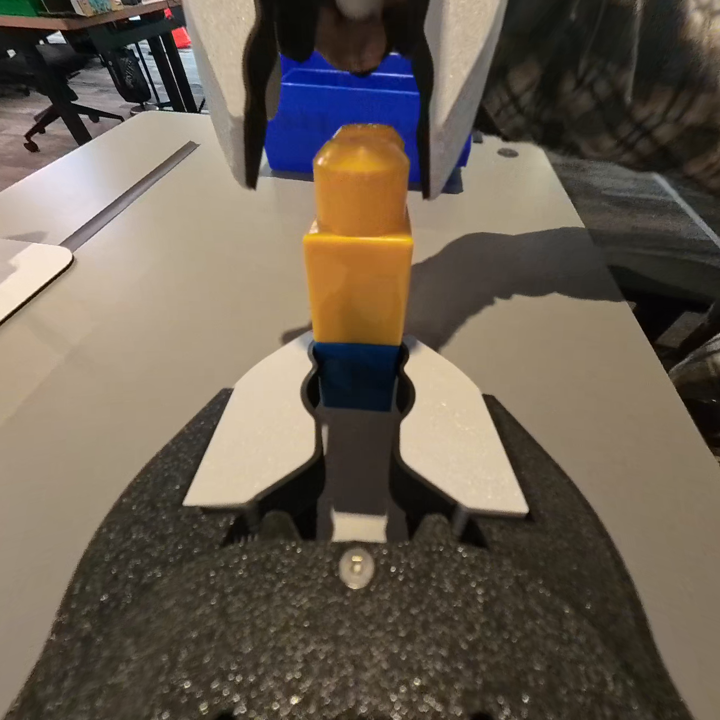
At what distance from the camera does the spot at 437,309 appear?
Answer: Approx. 286 millimeters
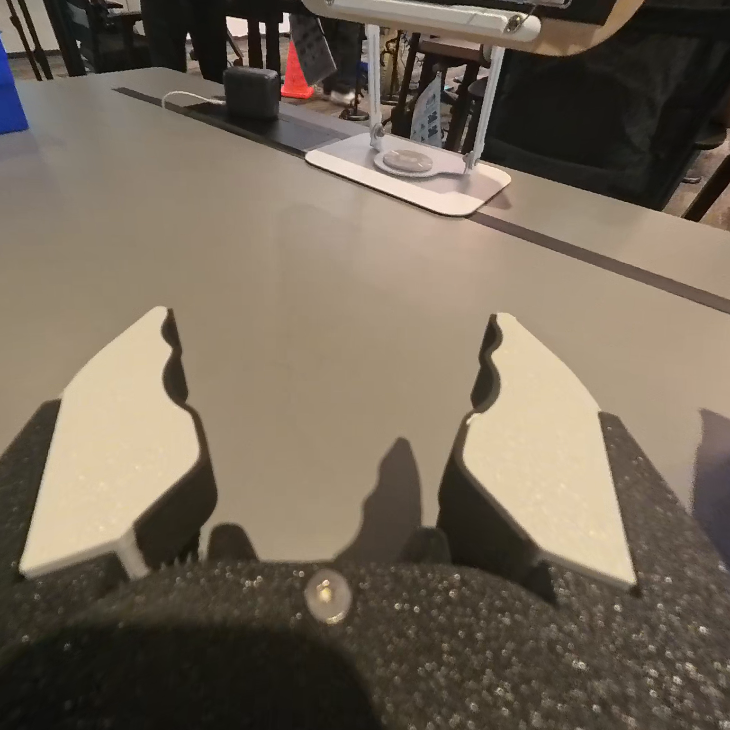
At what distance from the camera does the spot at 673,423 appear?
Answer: Approx. 246 millimeters
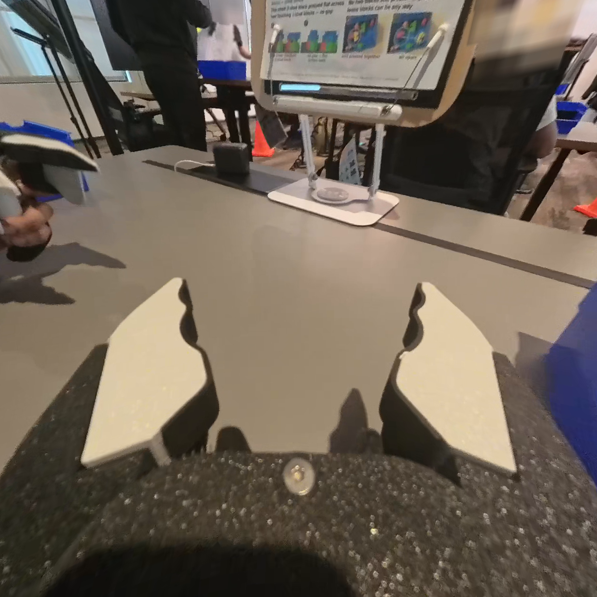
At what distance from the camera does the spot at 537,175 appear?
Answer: Approx. 2980 millimeters
